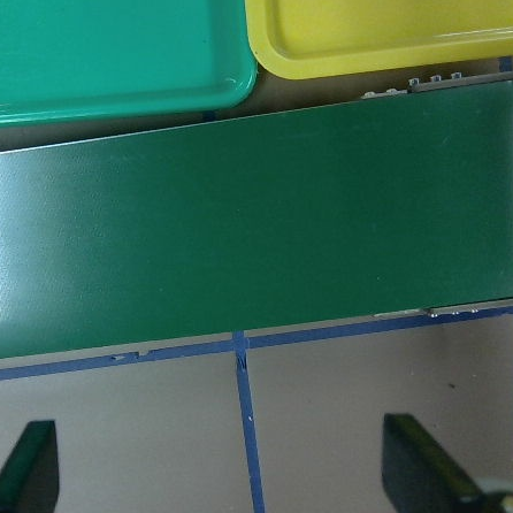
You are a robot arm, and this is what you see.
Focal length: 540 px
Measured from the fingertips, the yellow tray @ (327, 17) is 36cm away.
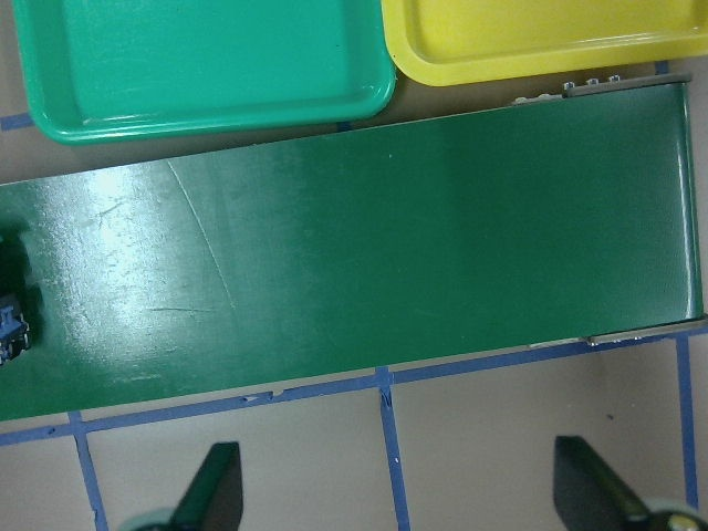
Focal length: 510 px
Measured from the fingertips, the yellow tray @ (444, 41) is 31cm away.
